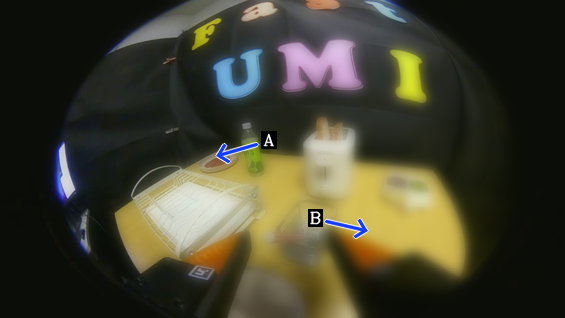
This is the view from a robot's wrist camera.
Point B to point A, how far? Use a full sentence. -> distance from point B to point A is roughly 29.1 inches
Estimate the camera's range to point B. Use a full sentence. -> Measured from the camera, point B is 10.3 inches away.
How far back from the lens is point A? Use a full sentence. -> The image puts point A at a depth of 30.5 inches.
